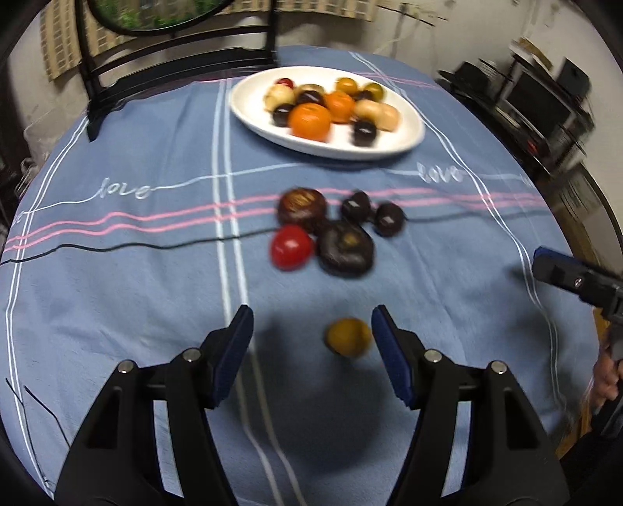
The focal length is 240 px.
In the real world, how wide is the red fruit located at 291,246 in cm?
3.2 cm
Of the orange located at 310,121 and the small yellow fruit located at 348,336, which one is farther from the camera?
the orange
